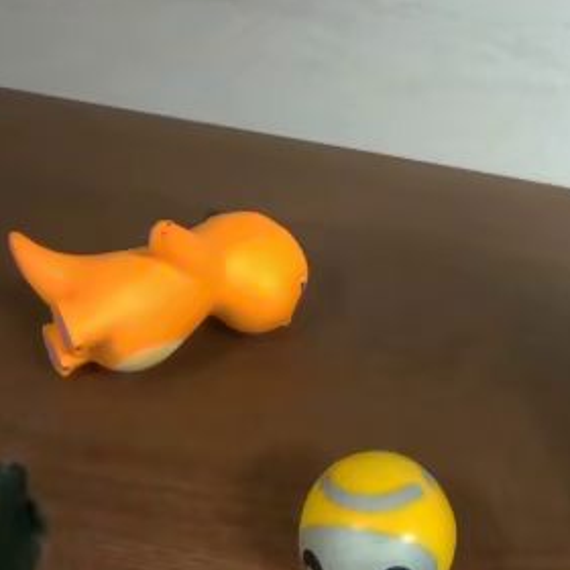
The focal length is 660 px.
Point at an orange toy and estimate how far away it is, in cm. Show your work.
Position in the image: (133, 298)
Edge pixels: (46, 304), (306, 280)
Size in pixels = √((306 − 46)² + (304 − 280)²) = 261 px
Real size ≈ 13.0 cm
Depth = focal length × real size ÷ size in pixels = 660 × 13.0 ÷ 261 = 32.9 cm
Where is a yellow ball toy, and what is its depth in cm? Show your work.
Position in the image: (377, 532)
Edge pixels: (300, 535), (454, 535)
Size in pixels = 454 − 300 = 154 px
Real size ≈ 5.7 cm
Depth = focal length × real size ÷ size in pixels = 660 × 5.7 ÷ 154 = 24.4 cm
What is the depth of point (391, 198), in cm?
55.3
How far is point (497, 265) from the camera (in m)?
0.485
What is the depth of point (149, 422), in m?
0.312
